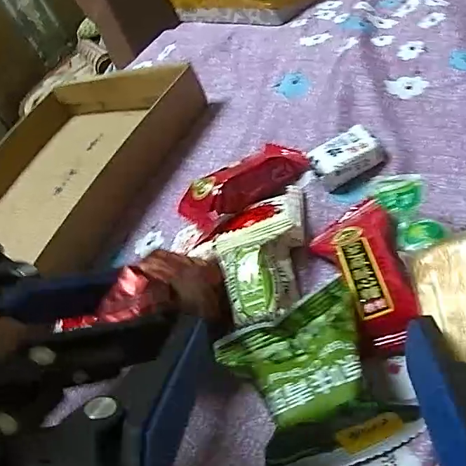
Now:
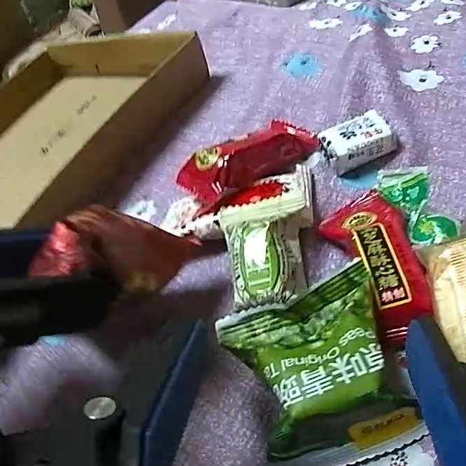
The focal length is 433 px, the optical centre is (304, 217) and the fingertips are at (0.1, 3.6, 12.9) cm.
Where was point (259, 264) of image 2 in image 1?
[253, 286]
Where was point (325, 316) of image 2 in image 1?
[312, 330]
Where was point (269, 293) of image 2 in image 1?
[264, 312]
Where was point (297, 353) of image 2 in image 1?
[284, 367]
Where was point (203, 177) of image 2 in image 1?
[200, 207]
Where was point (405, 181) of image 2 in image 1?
[388, 193]
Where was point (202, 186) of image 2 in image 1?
[199, 215]
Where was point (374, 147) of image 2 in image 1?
[360, 161]
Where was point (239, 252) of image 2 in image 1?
[234, 276]
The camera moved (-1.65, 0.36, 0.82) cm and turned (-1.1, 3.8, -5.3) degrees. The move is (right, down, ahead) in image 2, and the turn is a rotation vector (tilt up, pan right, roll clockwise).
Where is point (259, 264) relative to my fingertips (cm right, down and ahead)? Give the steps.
In image 1: (253, 286)
Lens distortion: small
Corrected for the turn = (253, 286) rotated by (1.1, -3.8, 5.3) degrees = (218, 272)
Parallax in x = 218 - 259 = -41 px
Pixels from centre = 218 - 304 = -86 px
Depth = (focal length * move right - pixels from centre * move ahead) / parallax = (433 * (-1.65) - (-86) * 0.82) / (-41) = (-714.45 - (-70.52)) / (-41) = -643.93 / (-41) = 15.7 cm
Right of the camera = (x - centre x) * depth / focal length = (259 - 304) * 15.7 / 433 = -1.6 cm
Down from the camera = (y - centre y) * depth / focal length = (264 - 217) * 15.7 / 433 = 1.7 cm
Offset = (right, down, depth) - fingertips = (-1.6, 1.7, 15.7) - (0.1, 3.6, 12.9) = (-1.7, -1.9, 2.8) cm
Would the fingertips close on that exact spot? no
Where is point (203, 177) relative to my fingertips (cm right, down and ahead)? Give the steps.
In image 1: (200, 207)
Lens distortion: small
Corrected for the turn = (200, 207) rotated by (1.1, -3.8, 5.3) degrees = (171, 187)
Parallax in x = 171 - 203 = -32 px
Pixels from centre = 171 - 304 = -133 px
Depth = (focal length * move right - pixels from centre * move ahead) / parallax = (433 * (-1.65) - (-133) * 0.82) / (-32) = (-714.45 - (-109.06)) / (-32) = -605.39 / (-32) = 18.9 cm
Right of the camera = (x - centre x) * depth / focal length = (203 - 304) * 18.9 / 433 = -4.4 cm
Down from the camera = (y - centre y) * depth / focal length = (177 - 217) * 18.9 / 433 = -1.7 cm
Offset = (right, down, depth) - fingertips = (-4.4, -1.7, 18.9) - (0.1, 3.6, 12.9) = (-4.5, -5.3, 6.0) cm
Would the fingertips close on that exact spot? no
